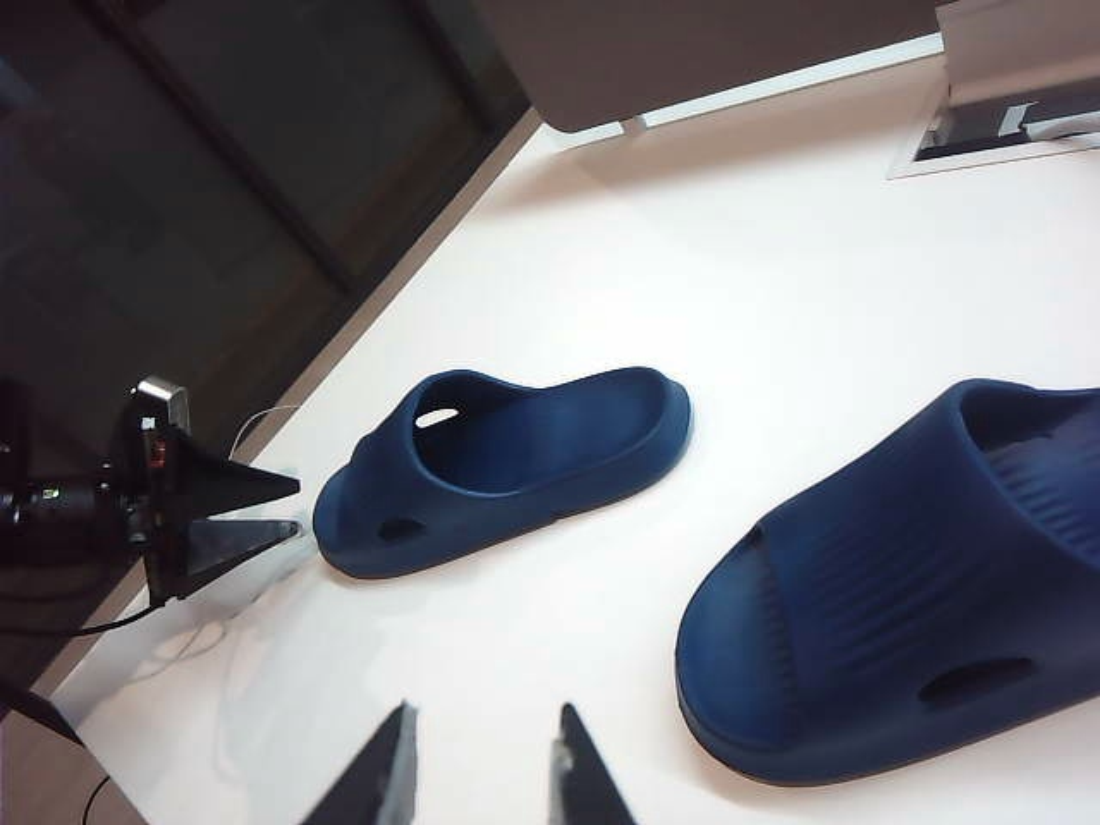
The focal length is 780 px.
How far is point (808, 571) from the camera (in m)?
0.288
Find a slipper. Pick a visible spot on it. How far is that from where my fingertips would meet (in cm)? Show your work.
Where the fingertips would meet: at (486, 714), depth ~ 9.6 cm
Slipper: at (903, 614), depth ~ 25.5 cm
Forward = object depth - fingertip depth = 25.5 - 9.6 = 15.9 cm
Right of the fingertips ~ 12.0 cm
Down from the fingertips ~ 2.9 cm
Distance = sqrt(forward**2 + right**2 + down**2) = sqrt(15.9**2 + 12.0**2 + 2.9**2) = 20.1 cm
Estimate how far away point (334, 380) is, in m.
0.770
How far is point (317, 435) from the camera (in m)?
0.706
